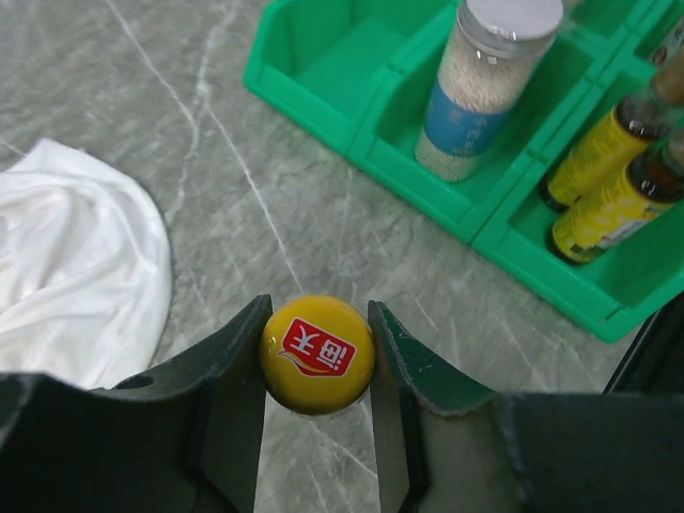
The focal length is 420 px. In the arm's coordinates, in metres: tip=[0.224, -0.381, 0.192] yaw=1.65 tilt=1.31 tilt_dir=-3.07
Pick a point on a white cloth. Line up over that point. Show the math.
White cloth: at (87, 255)
Spot straight below the gripper: (324, 308)
Error right in the image ~ -0.187 m
Error up in the image ~ 0.088 m
Image right, in the arm's axes = (cos(yaw), sin(yaw)) = (cos(1.65), sin(1.65)) = (-0.079, 0.997)
Image up, in the arm's axes = (-sin(yaw), cos(yaw)) = (-0.997, -0.079)
Move = error right * image right + error up * image up = -0.187 * (-0.079, 0.997) + 0.088 * (-0.997, -0.079) = (-0.073, -0.193) m
Goal = tip + move = (0.224, -0.381) + (-0.073, -0.193) = (0.151, -0.574) m
Length of the move = sqrt((-0.073)**2 + (-0.193)**2) = 0.206 m
Lined up already (within 0.02 m)? 0.206 >= 0.02, so no
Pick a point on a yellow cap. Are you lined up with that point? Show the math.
Yellow cap: at (316, 355)
Spot straight below the gripper: (324, 308)
Error right in the image ~ -0.002 m
Error up in the image ~ -0.022 m
Image right, in the arm's axes = (cos(yaw), sin(yaw)) = (cos(1.65), sin(1.65)) = (-0.079, 0.997)
Image up, in the arm's axes = (-sin(yaw), cos(yaw)) = (-0.997, -0.079)
Move = error right * image right + error up * image up = -0.002 * (-0.079, 0.997) + (-0.022) * (-0.997, -0.079) = (0.022, 0.000) m
Goal = tip + move = (0.224, -0.381) + (0.022, 0.000) = (0.246, -0.381) m
Length of the move = sqrt(0.022**2 + 0.000**2) = 0.022 m
Lined up (within 0.02 m)? 0.022 >= 0.02, so no
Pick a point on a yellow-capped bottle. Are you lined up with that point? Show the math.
Yellow-capped bottle: at (637, 192)
Spot straight below the gripper: (324, 308)
Error right in the image ~ 0.186 m
Error up in the image ~ 0.097 m
Image right, in the arm's axes = (cos(yaw), sin(yaw)) = (cos(1.65), sin(1.65)) = (-0.079, 0.997)
Image up, in the arm's axes = (-sin(yaw), cos(yaw)) = (-0.997, -0.079)
Move = error right * image right + error up * image up = 0.186 * (-0.079, 0.997) + 0.097 * (-0.997, -0.079) = (-0.111, 0.178) m
Goal = tip + move = (0.224, -0.381) + (-0.111, 0.178) = (0.113, -0.203) m
Length of the move = sqrt((-0.111)**2 + 0.178**2) = 0.210 m
Lined up (within 0.02 m)? 0.210 >= 0.02, so no
